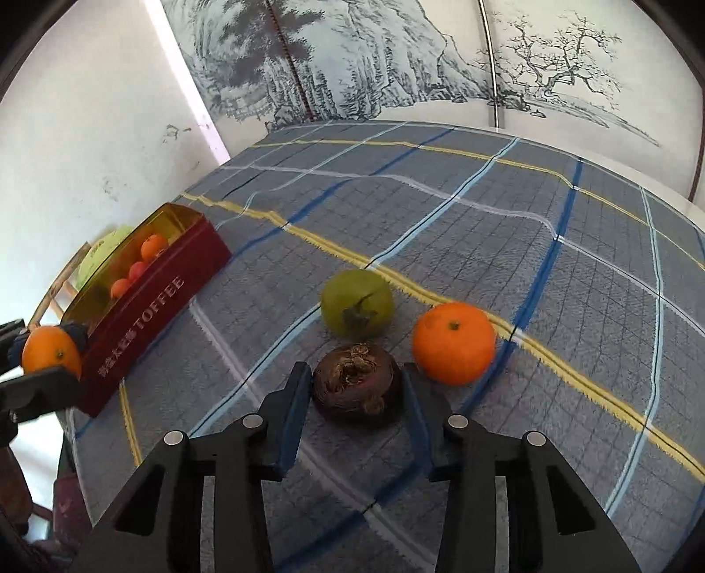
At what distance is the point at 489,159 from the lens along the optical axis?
0.259 meters

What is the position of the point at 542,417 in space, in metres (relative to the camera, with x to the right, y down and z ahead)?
(0.087, 0.055, 0.093)

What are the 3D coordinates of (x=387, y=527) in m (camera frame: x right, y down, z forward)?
(0.014, 0.096, 0.082)

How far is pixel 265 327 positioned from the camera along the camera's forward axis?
17.0 centimetres

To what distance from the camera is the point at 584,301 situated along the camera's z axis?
12.2cm

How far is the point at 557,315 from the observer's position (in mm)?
123

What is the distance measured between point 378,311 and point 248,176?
392mm

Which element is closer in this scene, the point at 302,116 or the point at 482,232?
the point at 482,232

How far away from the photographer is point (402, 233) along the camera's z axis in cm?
20.0

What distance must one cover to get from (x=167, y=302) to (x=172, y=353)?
0.162ft

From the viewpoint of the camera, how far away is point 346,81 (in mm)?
511

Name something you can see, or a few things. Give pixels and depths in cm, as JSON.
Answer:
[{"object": "green fruit", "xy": [357, 303], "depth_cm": 12.7}, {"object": "small orange", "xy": [454, 343], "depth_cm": 10.2}, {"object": "plaid blue-grey cloth", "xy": [485, 212], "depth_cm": 19.6}, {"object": "dark brown fruit", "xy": [357, 385], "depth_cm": 10.7}]

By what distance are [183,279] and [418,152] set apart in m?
0.303

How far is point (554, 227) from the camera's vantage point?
0.547ft

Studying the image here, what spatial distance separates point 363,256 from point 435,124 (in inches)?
14.04

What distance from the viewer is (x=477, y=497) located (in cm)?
4.7

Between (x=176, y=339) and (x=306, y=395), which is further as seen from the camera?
(x=176, y=339)

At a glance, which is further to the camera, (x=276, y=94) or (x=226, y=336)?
(x=276, y=94)
